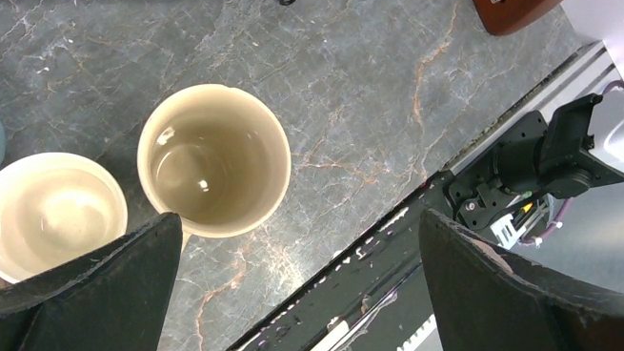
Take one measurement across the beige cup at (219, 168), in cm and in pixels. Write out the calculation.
True span ≈ 9.2 cm
Opposite edges: (171, 96), (257, 225)
Span in the image = √((257 - 171)² + (225 - 96)²) = 155 px
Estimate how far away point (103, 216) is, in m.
0.334
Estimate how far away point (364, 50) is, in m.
0.465
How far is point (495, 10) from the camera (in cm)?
52.3
